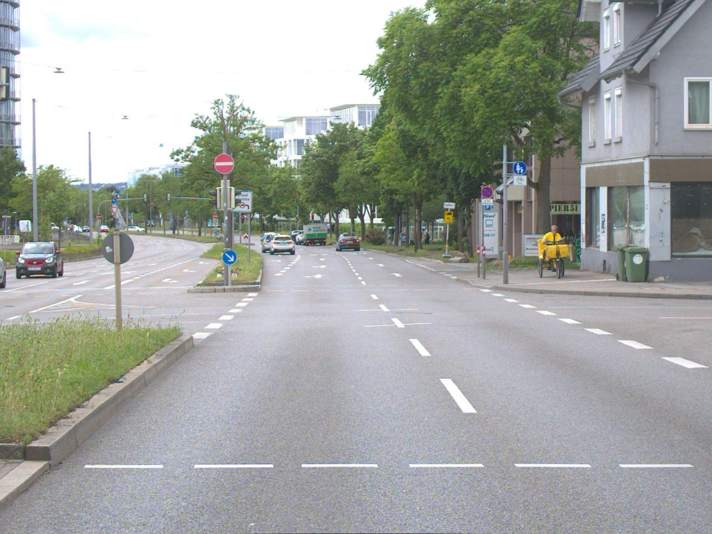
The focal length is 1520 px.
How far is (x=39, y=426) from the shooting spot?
33.8 ft

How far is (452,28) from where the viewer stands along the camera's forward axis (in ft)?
198

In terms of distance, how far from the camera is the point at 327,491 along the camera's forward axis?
30.1 feet

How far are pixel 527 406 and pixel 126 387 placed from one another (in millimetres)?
3611

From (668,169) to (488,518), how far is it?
1432 inches

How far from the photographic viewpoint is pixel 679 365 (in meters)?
18.3

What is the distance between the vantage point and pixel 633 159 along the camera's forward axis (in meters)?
47.9

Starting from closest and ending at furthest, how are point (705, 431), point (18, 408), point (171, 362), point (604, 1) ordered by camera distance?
point (18, 408)
point (705, 431)
point (171, 362)
point (604, 1)

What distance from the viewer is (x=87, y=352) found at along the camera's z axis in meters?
14.5

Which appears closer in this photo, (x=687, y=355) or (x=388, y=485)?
(x=388, y=485)

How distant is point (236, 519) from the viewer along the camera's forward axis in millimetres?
8334

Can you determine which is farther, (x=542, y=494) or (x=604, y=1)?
(x=604, y=1)

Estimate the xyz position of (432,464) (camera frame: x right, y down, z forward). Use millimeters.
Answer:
(520, 1330, 10328)

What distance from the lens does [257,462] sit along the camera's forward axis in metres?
10.4

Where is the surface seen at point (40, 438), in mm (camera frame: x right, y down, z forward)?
(-2075, 1125, 10043)

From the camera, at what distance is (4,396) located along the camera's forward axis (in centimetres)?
1119

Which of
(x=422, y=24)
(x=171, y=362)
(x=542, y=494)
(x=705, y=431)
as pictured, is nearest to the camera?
(x=542, y=494)

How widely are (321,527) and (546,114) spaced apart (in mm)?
56259

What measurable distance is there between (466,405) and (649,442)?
256cm

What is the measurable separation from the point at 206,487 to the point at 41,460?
125cm

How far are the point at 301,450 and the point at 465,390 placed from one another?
4.42 metres

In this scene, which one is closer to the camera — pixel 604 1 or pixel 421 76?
pixel 604 1

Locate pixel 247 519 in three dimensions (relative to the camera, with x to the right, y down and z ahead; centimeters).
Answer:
(-60, 138, 837)
